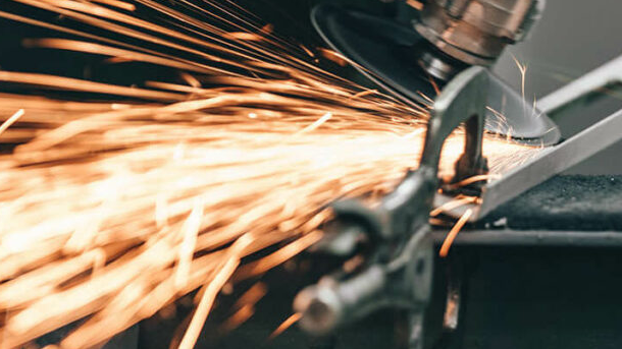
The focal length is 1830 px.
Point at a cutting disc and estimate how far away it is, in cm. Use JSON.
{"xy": [409, 79], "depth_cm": 81.3}
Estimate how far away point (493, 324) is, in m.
0.700
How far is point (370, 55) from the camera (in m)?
0.817
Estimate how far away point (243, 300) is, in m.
0.699
